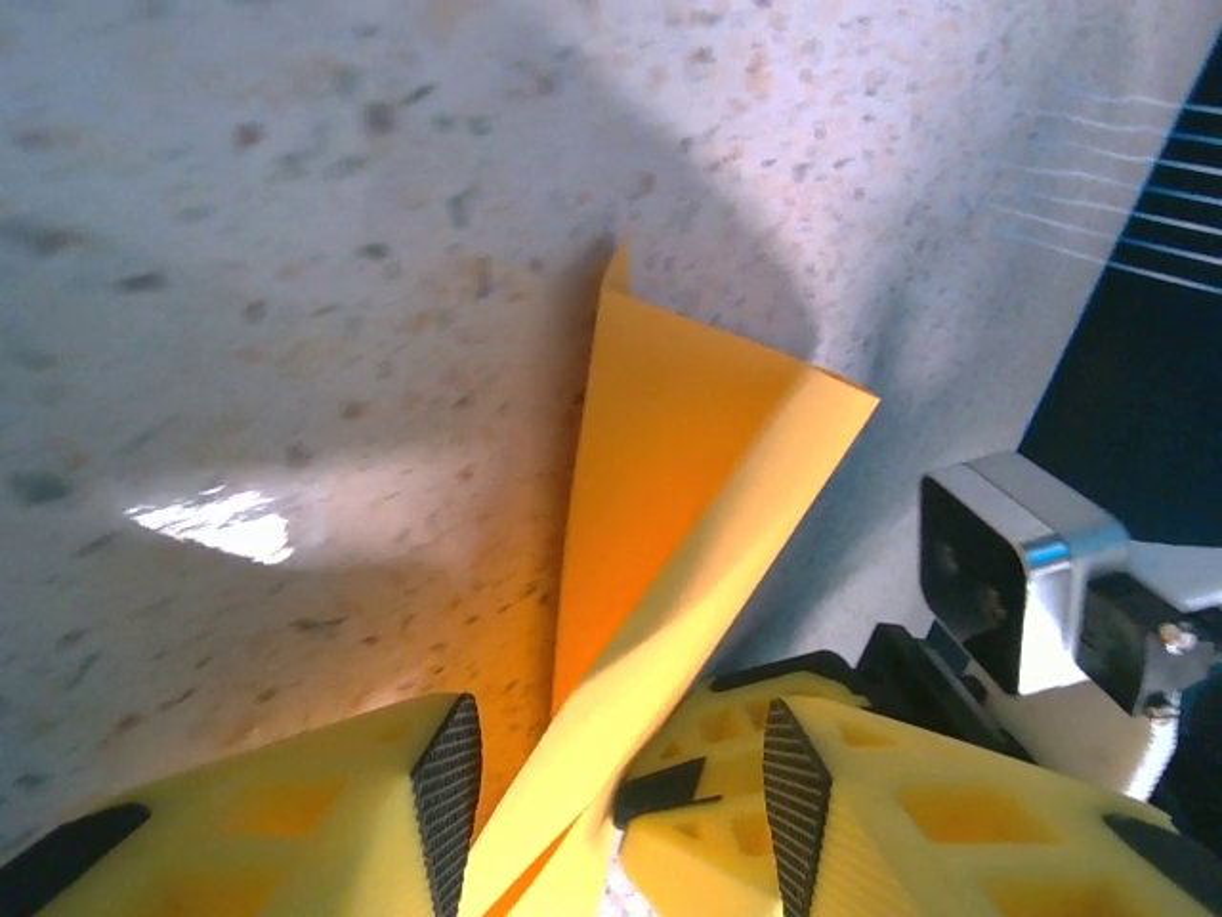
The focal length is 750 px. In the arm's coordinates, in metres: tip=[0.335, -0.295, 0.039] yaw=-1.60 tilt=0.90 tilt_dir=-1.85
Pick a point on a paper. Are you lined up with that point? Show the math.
Paper: pixel (715, 434)
Where the gripper would land if lowered straight down: (470, 618)
Offset right in the picture ≈ 0.025 m
Offset up in the picture ≈ 0.030 m
Picture right, in the arm's axes = (cos(yaw), sin(yaw)) = (cos(-1.60), sin(-1.60)) = (-0.029, -1.000)
Picture up, in the arm's axes = (-sin(yaw), cos(yaw)) = (1.000, -0.029)
Move = offset right × picture right + offset up × picture up = 0.025 × (-0.029, -1.000) + 0.030 × (1.000, -0.029) = (0.029, -0.026) m
Target = tip + move = (0.335, -0.295) + (0.029, -0.026) = (0.364, -0.321) m
Length of the move = √(0.029² + (-0.026)²) = 0.039 m
Lined up (within 0.02 m)? 0.039 ≥ 0.02, so no
